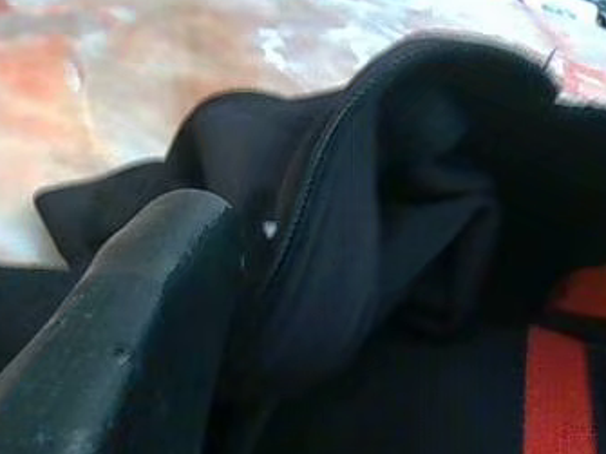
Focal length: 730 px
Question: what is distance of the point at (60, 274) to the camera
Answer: about 187 mm

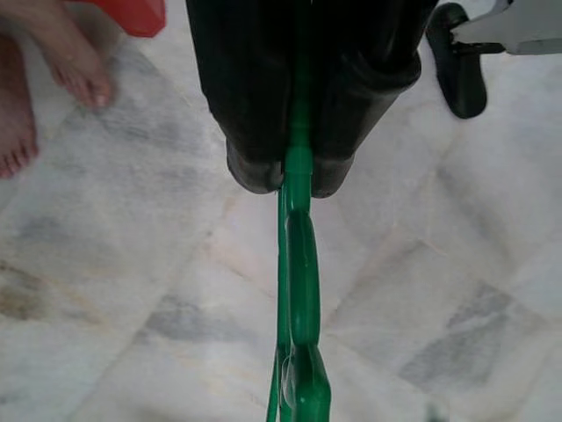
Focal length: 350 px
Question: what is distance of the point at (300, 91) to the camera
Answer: about 64 mm

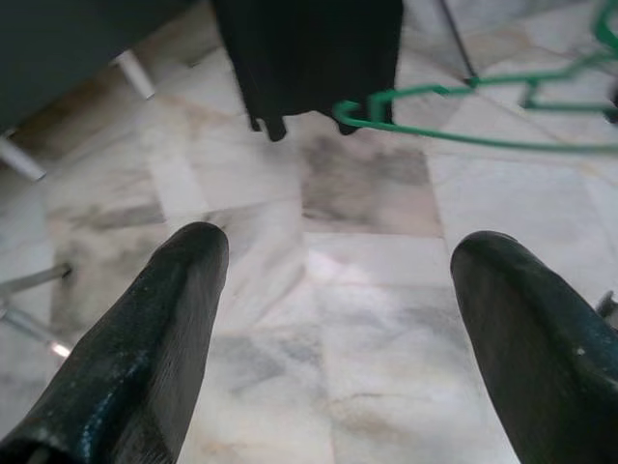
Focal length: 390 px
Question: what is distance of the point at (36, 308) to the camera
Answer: about 877 mm

